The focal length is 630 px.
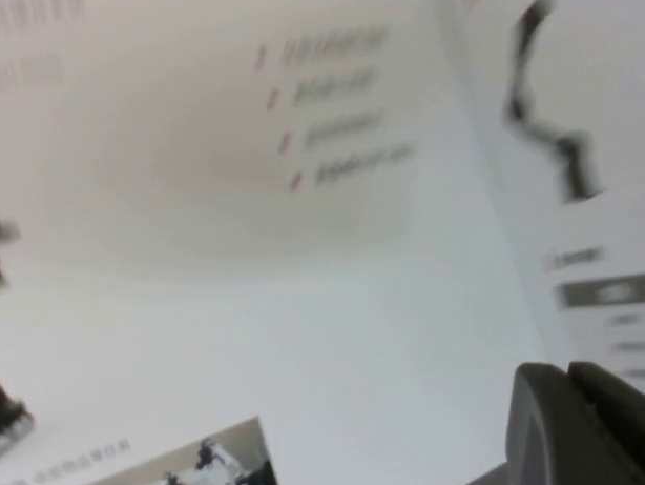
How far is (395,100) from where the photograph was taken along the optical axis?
0.660ft

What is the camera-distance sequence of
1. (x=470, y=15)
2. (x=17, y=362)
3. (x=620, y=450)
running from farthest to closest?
(x=470, y=15), (x=17, y=362), (x=620, y=450)

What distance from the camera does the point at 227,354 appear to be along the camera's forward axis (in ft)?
0.57

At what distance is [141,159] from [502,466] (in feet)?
0.47

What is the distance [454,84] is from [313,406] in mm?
113

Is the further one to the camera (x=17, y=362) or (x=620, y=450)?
(x=17, y=362)

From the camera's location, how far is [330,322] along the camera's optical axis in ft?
0.61

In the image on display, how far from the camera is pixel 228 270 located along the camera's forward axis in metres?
0.18

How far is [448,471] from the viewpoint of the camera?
0.19 m

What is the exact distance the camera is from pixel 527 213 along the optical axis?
216mm

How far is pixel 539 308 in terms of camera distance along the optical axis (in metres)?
0.21

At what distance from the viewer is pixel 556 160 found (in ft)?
0.70

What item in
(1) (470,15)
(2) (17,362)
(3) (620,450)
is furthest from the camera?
(1) (470,15)

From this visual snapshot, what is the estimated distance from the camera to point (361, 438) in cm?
18.5

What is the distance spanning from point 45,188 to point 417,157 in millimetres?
109

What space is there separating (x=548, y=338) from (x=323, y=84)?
0.11m

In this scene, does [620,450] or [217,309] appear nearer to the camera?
[620,450]

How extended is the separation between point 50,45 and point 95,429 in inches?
3.87

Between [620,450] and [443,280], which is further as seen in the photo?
[443,280]

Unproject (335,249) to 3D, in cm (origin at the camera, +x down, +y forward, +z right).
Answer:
(0.2, 18.8, 0.4)

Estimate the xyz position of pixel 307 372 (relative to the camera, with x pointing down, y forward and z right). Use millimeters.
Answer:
(37, 181, -4)

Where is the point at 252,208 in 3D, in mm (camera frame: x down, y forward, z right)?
(-10, 180, -20)
